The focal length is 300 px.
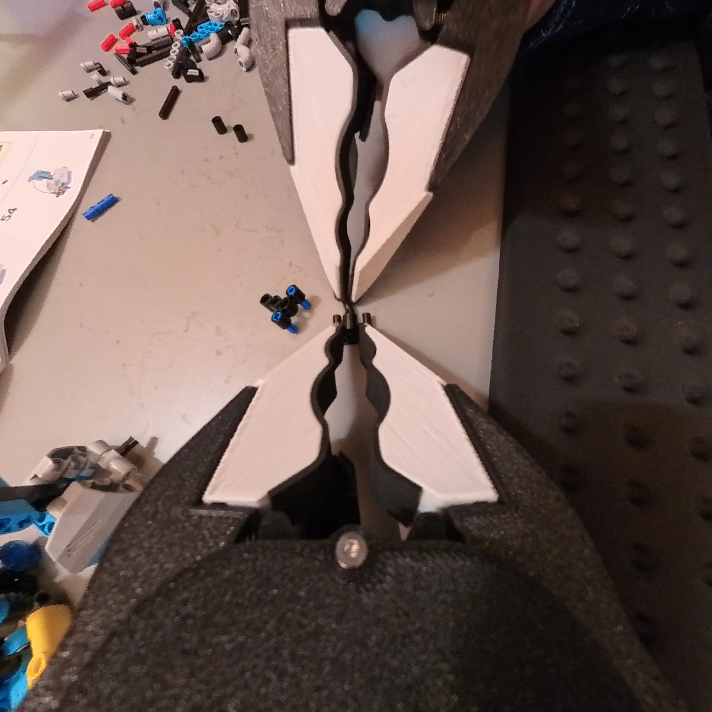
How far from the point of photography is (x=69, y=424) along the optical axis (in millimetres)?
163

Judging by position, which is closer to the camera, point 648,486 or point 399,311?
point 648,486

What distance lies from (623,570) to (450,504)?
0.099m

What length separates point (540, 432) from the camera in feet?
0.405

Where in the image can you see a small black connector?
(348, 323)

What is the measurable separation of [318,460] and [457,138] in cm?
12.1

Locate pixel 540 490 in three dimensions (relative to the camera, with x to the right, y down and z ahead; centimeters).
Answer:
(4.0, 2.9, 6.5)

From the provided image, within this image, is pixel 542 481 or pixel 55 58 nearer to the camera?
pixel 542 481

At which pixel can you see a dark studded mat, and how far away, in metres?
(616,269), 0.139 metres

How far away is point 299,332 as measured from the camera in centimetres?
16.7

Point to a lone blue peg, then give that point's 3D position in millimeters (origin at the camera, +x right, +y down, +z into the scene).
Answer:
[99,207], at (-173, -101, 202)

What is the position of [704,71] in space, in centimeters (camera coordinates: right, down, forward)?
(20.7, -16.9, 17.7)

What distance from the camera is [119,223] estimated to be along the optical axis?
202 mm

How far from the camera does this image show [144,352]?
6.76 inches

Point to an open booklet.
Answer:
[38, 216]

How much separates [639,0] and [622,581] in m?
0.292

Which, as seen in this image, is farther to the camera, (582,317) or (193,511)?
(582,317)

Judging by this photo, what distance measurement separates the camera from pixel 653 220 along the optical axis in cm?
14.5

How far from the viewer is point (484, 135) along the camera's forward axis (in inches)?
7.65

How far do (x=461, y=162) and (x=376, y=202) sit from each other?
10.3 cm

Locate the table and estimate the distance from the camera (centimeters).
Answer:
(173, 366), 16.8 centimeters

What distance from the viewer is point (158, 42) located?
24.5 cm
